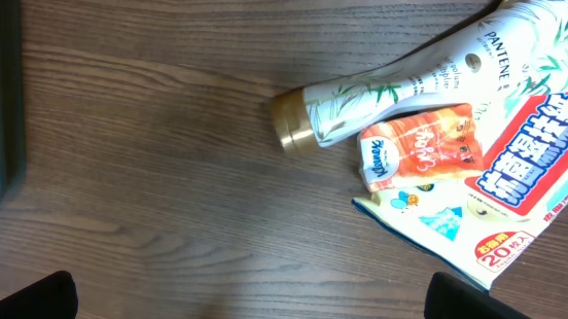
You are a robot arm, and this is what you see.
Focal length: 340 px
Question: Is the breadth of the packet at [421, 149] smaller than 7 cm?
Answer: Yes.

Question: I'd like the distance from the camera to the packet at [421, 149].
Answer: 23.3 cm.

